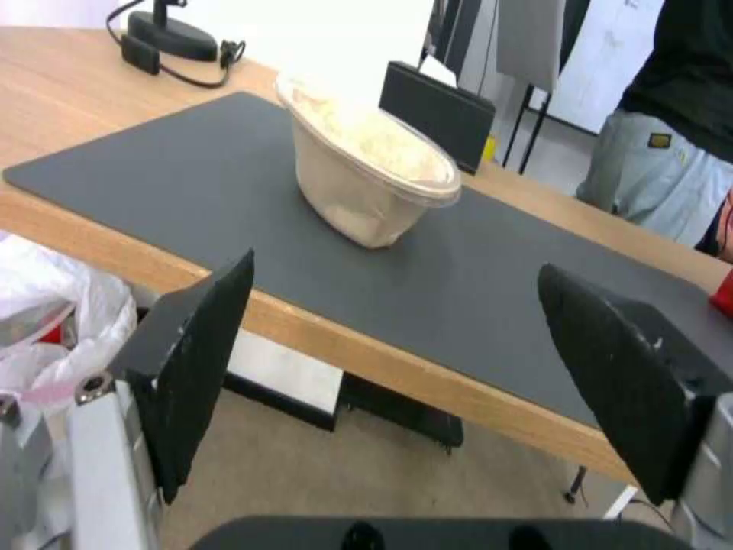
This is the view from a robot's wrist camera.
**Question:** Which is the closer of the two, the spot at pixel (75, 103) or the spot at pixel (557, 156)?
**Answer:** the spot at pixel (75, 103)

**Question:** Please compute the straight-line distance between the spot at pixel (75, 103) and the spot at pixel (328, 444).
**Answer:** 994 millimetres

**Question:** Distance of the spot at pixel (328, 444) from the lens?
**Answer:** 1186 millimetres

